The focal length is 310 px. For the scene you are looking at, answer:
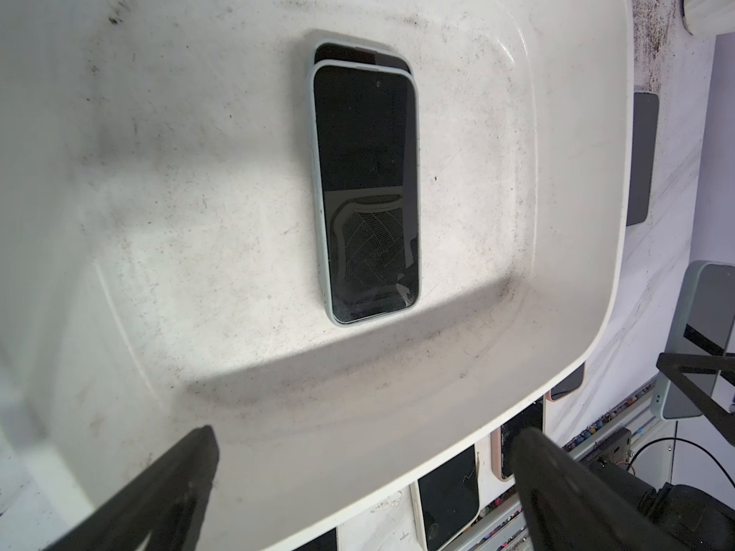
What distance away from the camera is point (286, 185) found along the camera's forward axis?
0.194 m

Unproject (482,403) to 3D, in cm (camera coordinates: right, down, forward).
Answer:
(8.2, 8.5, 22.1)

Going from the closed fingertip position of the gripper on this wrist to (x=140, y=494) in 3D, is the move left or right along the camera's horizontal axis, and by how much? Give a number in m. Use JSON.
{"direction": "left", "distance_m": 0.049}

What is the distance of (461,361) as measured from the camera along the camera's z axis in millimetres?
260

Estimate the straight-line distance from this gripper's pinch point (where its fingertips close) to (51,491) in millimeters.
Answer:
103

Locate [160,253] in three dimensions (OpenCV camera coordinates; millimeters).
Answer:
(-113, -11, 170)

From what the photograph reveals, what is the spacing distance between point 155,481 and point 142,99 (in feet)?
0.546

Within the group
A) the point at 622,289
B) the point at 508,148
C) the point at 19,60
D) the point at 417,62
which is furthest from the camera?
the point at 622,289

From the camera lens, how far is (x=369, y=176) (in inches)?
8.00

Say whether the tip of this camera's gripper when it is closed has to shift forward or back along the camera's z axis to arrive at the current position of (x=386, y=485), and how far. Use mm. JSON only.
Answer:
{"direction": "forward", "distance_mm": 71}

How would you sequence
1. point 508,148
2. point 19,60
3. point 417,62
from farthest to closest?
point 508,148, point 417,62, point 19,60

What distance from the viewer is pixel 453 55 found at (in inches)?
9.33

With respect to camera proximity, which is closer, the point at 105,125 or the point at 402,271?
the point at 105,125

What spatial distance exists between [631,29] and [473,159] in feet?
0.418

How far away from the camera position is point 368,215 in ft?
0.684

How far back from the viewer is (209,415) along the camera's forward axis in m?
0.191

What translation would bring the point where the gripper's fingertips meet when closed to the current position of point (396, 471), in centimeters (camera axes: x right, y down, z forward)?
(1.5, 5.3, 7.9)

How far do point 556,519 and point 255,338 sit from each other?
0.172 m

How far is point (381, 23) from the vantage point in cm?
20.5

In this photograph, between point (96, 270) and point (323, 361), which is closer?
point (96, 270)

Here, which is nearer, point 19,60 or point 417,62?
point 19,60

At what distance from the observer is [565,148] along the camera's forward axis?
27.0 cm

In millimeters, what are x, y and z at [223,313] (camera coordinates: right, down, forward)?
(-87, 22, 189)

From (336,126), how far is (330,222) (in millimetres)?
55

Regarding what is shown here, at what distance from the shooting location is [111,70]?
5.85 inches

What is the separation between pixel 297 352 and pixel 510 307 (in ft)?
0.689

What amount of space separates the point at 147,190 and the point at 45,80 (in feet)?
0.183
